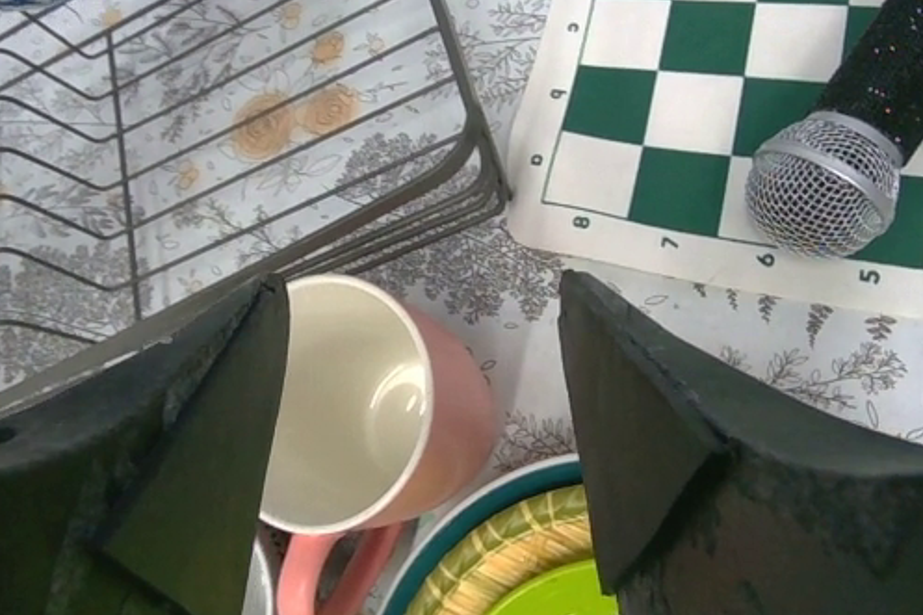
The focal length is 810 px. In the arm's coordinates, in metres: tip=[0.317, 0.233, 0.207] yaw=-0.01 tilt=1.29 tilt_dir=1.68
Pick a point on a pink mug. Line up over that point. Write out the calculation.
Pink mug: pixel (387, 420)
Spot straight below the gripper: (614, 415)
Offset right in the picture ~ -0.100 m
Offset up in the picture ~ 0.003 m
Picture right, in the arm's axes = (cos(yaw), sin(yaw)) = (cos(-0.01), sin(-0.01)) = (1.000, -0.010)
Picture up, in the arm's axes = (-sin(yaw), cos(yaw)) = (0.010, 1.000)
Move = offset right * picture right + offset up * picture up = -0.100 * (1.000, -0.010) + 0.003 * (0.010, 1.000) = (-0.100, 0.004) m
Target = tip + move = (0.317, 0.233) + (-0.100, 0.004) = (0.217, 0.237) m
Length of the move = sqrt((-0.100)**2 + 0.004**2) = 0.100 m
Lined up to begin with (within 0.02 m)? 0.100 >= 0.02, so no
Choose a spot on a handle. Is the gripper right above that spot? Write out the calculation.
Handle: pixel (311, 545)
Spot straight below the gripper: (614, 415)
Offset right in the picture ~ -0.086 m
Offset up in the picture ~ -0.046 m
Picture right, in the arm's axes = (cos(yaw), sin(yaw)) = (cos(-0.01), sin(-0.01)) = (1.000, -0.010)
Picture up, in the arm's axes = (-sin(yaw), cos(yaw)) = (0.010, 1.000)
Move = offset right * picture right + offset up * picture up = -0.086 * (1.000, -0.010) + (-0.046) * (0.010, 1.000) = (-0.086, -0.045) m
Target = tip + move = (0.317, 0.233) + (-0.086, -0.045) = (0.231, 0.188) m
Length of the move = sqrt((-0.086)**2 + (-0.045)**2) = 0.097 m
Lined up (within 0.02 m)? 0.097 >= 0.02, so no
